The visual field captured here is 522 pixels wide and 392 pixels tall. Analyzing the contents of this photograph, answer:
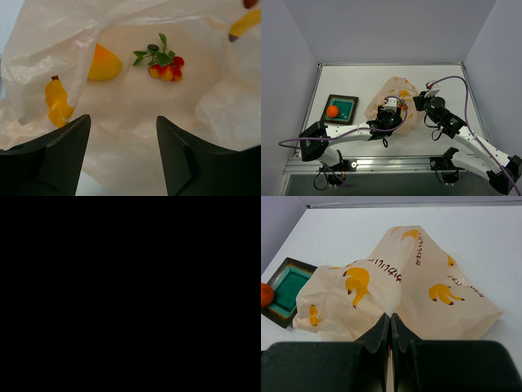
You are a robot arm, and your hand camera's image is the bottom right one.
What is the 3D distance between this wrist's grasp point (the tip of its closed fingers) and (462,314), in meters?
0.232

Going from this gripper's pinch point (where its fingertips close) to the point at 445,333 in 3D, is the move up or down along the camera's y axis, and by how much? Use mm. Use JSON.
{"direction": "down", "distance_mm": 57}

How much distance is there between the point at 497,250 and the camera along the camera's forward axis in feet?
1.312

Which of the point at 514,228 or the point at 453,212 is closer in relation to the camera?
the point at 514,228

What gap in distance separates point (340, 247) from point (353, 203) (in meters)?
0.250

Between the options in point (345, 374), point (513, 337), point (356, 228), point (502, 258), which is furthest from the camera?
point (356, 228)

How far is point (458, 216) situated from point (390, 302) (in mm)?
469

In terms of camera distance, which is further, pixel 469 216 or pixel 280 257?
pixel 280 257

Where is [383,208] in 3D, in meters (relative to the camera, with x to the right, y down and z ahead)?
(-0.025, -0.315, 0.590)

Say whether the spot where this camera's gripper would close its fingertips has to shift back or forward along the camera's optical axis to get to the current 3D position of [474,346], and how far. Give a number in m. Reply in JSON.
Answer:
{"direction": "back", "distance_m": 0.117}

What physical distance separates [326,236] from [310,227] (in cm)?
12.4

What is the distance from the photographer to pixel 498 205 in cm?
46.3

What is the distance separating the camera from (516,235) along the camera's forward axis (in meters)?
0.403

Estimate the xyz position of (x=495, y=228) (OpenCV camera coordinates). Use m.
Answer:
(0.284, -0.176, 0.430)

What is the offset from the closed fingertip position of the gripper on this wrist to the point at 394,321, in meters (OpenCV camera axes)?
(0.003, -0.001, -0.034)

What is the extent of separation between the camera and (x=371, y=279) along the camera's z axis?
159 millimetres

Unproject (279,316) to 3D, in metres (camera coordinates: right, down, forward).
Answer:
(-0.327, 0.069, 0.470)

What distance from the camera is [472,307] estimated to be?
0.336 meters

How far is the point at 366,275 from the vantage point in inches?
6.49

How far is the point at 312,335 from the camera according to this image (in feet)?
1.413

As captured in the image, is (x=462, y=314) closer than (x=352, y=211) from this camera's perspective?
Yes

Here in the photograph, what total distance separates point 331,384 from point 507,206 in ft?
1.990

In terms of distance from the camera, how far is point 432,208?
20.69 inches

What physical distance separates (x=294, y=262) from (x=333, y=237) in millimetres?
164

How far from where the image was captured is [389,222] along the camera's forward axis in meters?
0.546

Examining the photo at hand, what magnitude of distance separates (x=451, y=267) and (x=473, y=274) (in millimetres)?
57

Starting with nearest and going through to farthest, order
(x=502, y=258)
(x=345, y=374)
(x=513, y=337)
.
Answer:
(x=345, y=374)
(x=513, y=337)
(x=502, y=258)
